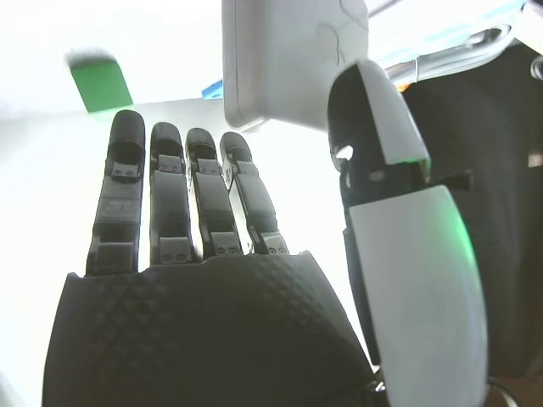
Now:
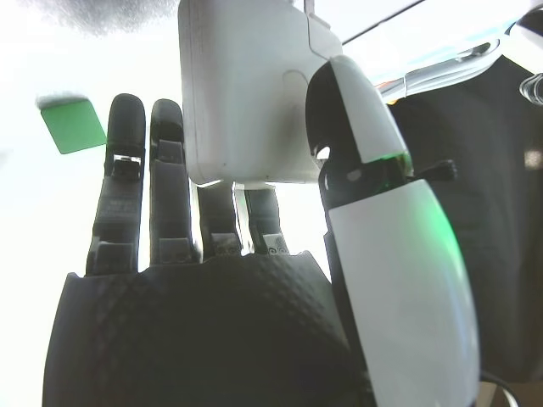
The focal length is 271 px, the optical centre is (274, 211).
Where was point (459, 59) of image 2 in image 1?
[470, 46]
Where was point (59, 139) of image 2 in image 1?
[87, 98]
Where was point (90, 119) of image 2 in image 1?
[117, 81]
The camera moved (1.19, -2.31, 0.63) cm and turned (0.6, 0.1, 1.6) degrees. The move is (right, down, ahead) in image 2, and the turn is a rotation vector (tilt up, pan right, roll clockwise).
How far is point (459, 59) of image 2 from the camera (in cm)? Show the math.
Match in image 1: (470, 46)
Lens distortion: too large to triangulate
Estimated depth ~ 29.6 cm
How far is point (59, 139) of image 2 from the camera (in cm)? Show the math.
Match in image 1: (87, 98)
Lens distortion: too large to triangulate
Estimated depth ~ 16.6 cm
